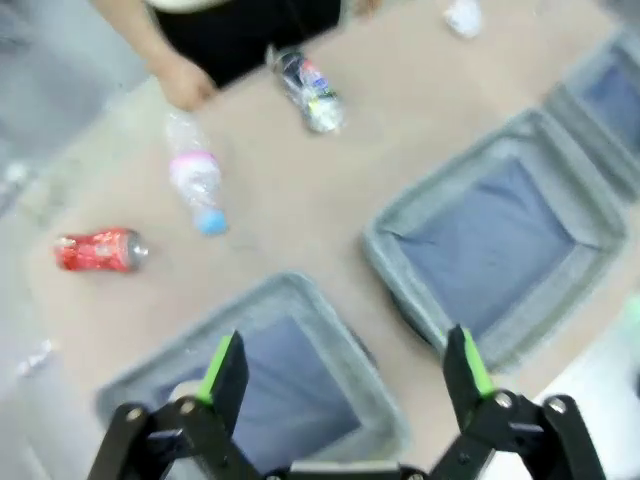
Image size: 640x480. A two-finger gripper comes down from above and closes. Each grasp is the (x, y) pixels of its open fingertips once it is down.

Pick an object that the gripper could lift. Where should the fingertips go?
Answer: [[277, 106], [334, 77]]

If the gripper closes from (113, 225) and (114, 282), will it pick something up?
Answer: Yes

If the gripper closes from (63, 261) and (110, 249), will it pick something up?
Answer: No

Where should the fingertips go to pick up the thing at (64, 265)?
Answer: [[93, 279], [95, 229]]

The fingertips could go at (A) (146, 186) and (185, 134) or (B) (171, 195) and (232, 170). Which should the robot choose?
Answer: B

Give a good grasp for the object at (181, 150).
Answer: [[168, 184], [231, 160]]

